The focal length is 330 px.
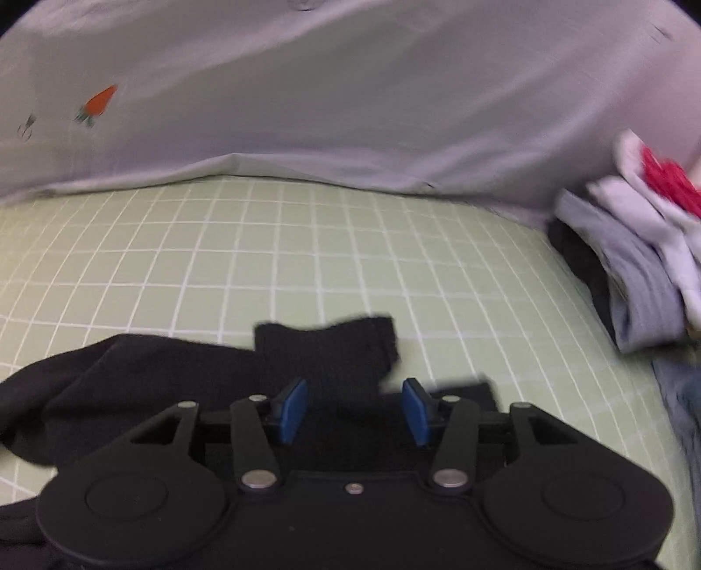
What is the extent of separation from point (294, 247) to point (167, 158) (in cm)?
21.7

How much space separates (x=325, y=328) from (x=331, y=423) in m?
0.070

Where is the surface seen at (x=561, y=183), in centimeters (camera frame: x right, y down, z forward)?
(30.3, -18.0, 39.3)

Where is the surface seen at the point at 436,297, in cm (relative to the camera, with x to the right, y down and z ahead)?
(7.2, -0.7, 29.2)

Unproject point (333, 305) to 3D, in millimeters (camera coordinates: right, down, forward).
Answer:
(-18, 0, 261)

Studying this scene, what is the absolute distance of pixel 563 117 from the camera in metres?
0.315

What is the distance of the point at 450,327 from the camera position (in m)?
0.270

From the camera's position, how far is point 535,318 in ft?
0.991

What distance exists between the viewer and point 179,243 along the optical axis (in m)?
0.276

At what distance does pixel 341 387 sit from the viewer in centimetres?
20.1

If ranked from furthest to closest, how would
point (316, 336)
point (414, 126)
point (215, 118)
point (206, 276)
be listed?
1. point (414, 126)
2. point (215, 118)
3. point (206, 276)
4. point (316, 336)

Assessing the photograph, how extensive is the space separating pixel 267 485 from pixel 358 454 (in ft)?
0.449

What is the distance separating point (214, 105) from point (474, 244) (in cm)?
34.4

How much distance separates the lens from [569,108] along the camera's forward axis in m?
0.302

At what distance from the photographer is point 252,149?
35.1 cm

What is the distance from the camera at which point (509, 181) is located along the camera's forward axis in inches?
15.60

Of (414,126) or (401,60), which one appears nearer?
(401,60)

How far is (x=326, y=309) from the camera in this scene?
0.845 ft

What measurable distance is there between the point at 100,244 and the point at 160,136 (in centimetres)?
14.9

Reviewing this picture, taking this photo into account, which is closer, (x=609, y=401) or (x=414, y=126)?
(x=609, y=401)

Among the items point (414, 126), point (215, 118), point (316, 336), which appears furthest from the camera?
point (414, 126)

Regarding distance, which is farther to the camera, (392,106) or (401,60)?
(392,106)

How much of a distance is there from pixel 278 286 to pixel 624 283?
34.1 cm
